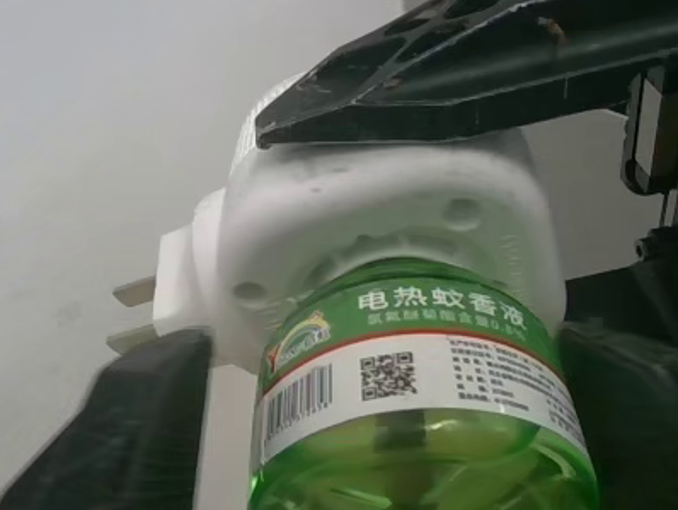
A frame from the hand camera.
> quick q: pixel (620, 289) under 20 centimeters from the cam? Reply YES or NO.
YES
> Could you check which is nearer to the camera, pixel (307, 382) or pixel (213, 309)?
pixel (307, 382)
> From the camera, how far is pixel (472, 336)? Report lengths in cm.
7.7 centimeters
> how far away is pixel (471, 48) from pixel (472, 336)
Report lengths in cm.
3.7 centimeters
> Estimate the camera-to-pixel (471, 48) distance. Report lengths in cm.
8.7 centimeters
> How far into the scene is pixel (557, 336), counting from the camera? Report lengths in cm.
8.9 centimeters
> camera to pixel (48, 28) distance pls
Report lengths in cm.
20.5 centimeters
